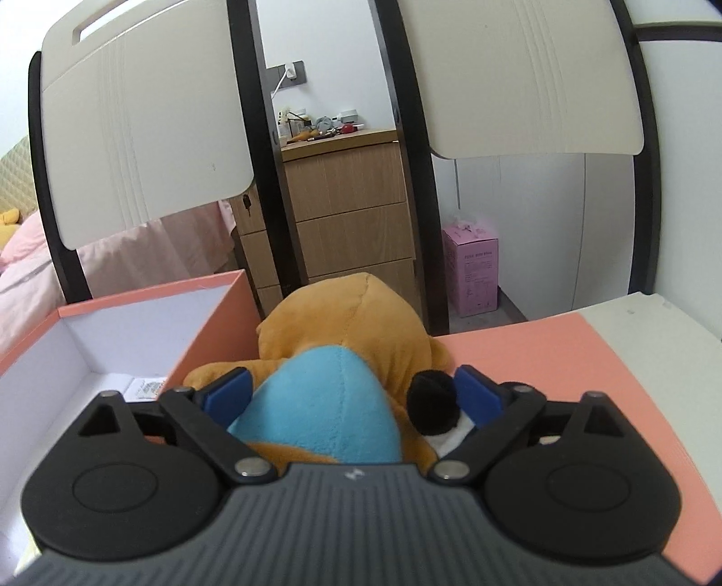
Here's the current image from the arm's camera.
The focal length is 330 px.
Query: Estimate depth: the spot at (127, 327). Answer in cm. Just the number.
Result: 32
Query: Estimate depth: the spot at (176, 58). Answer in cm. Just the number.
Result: 24
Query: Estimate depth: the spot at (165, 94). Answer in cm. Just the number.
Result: 25
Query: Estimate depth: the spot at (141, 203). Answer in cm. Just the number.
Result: 30
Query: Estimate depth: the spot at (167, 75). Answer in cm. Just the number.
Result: 25
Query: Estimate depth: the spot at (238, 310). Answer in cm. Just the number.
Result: 27
